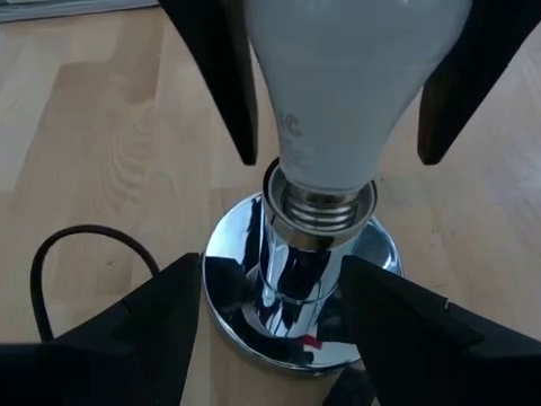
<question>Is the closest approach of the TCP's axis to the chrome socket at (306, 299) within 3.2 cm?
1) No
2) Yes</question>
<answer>1) No</answer>
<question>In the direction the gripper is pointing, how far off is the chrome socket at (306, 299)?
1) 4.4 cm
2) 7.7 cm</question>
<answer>1) 4.4 cm</answer>
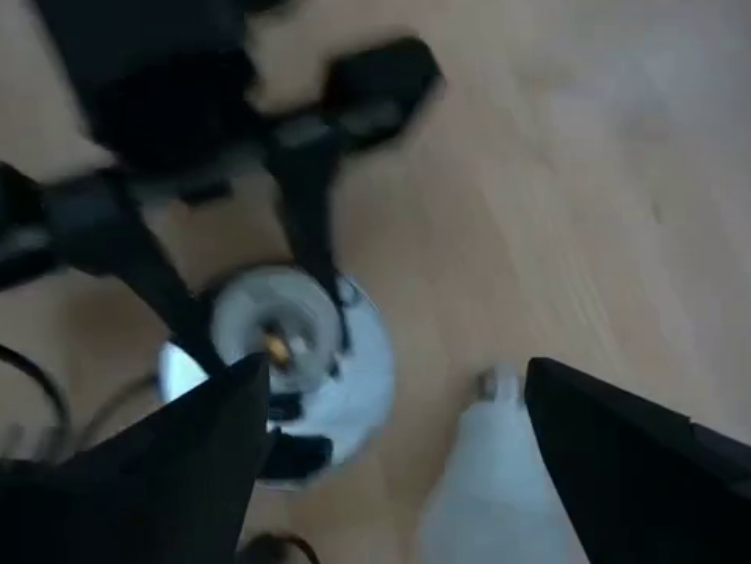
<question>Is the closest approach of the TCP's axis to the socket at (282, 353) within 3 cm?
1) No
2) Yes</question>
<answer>1) No</answer>
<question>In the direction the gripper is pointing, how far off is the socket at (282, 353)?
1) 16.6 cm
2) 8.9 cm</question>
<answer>2) 8.9 cm</answer>
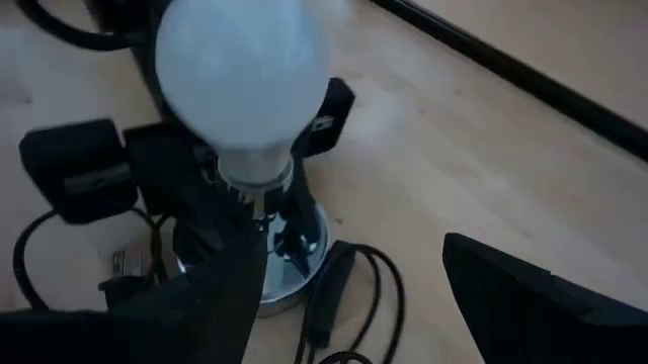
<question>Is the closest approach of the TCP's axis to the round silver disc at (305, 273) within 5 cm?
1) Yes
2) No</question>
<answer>2) No</answer>
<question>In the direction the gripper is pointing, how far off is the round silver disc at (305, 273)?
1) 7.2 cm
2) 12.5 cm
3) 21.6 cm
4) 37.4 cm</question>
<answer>1) 7.2 cm</answer>
